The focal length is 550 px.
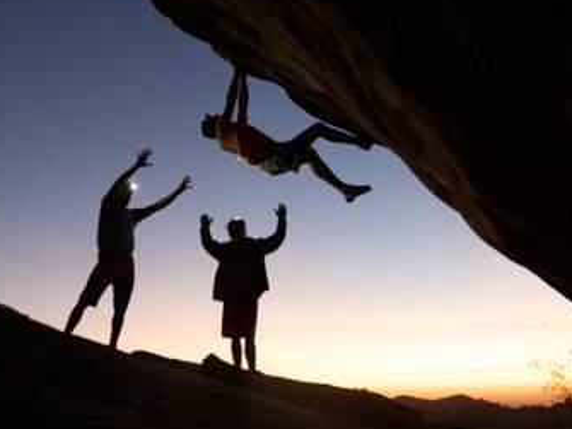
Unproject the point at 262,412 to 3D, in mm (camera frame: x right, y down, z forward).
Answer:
(-251, 2006, 5873)

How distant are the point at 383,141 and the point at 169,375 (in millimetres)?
3589

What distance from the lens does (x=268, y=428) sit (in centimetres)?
533

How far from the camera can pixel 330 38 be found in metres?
4.88

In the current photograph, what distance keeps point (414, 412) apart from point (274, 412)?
15.8 feet

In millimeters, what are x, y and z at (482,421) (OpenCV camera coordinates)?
(7953, 8310, 23792)

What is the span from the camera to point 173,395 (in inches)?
211

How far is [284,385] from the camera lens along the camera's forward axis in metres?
9.14

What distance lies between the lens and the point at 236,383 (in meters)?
8.26

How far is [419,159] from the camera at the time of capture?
610 cm

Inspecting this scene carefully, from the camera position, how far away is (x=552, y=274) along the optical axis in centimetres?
609

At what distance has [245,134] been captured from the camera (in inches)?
361

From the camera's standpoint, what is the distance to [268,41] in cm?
671

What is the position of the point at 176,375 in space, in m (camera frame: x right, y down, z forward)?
(-1.22, 1.77, 6.31)
